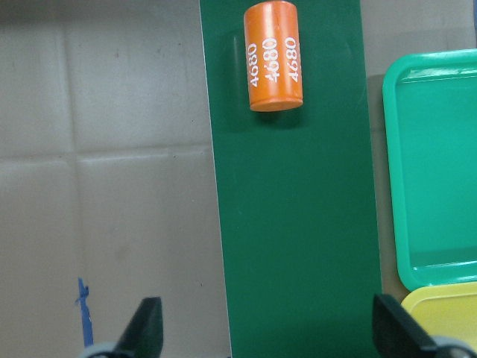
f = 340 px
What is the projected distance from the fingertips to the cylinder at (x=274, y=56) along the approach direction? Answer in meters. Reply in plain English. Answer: In the pointing direction, the distance still to close between the jaws and the cylinder at (x=274, y=56) is 0.138 m.
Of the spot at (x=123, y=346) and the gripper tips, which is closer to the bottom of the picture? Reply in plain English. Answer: The spot at (x=123, y=346) is closer to the bottom edge than the gripper tips.
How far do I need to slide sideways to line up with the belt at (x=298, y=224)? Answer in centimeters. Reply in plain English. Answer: The sideways correction needed to align the end effector with the belt at (x=298, y=224) is 4.2 cm to the right.
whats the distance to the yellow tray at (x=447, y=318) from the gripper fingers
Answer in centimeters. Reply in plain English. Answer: The gap from the gripper tips to the yellow tray at (x=447, y=318) is around 35.4 cm.
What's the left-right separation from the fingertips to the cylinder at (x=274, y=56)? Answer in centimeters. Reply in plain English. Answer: The TCP must translate sideways to align with the cylinder at (x=274, y=56), by 1.6 cm to the right.
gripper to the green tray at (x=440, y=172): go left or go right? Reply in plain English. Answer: Relative to the end effector, the green tray at (x=440, y=172) falls on the right.
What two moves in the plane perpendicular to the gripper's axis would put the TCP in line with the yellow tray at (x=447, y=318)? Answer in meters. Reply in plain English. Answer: In the gripper's own frame, pointing the fingers straight at the yellow tray at (x=447, y=318) calls for a shift of 0.232 m to the right and 0.129 m down.
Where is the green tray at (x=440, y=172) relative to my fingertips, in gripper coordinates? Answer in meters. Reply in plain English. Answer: The fingertips will meet the green tray at (x=440, y=172) after a gripper-frame move of 0.220 m to the right, 0.043 m up and 0.244 m forward.
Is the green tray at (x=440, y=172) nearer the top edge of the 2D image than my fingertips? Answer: Yes.
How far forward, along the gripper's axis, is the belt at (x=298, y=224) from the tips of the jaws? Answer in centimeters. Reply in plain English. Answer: Along the tool axis, the belt at (x=298, y=224) sits beyond the tool tip by 16.2 cm.
